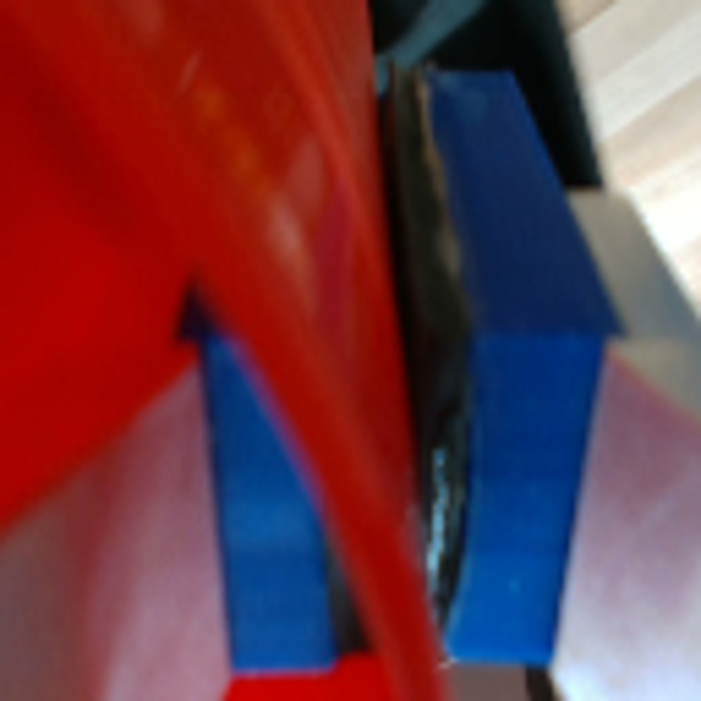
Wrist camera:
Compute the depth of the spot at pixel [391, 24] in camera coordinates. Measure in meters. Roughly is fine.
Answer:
0.43m.
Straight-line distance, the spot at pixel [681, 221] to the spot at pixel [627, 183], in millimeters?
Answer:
56mm.
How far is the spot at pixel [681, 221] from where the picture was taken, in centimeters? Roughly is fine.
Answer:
52cm.
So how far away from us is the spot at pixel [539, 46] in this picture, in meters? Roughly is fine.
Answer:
0.44m.
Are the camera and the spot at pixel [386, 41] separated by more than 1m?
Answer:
No.
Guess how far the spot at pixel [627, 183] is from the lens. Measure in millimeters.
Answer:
506mm.
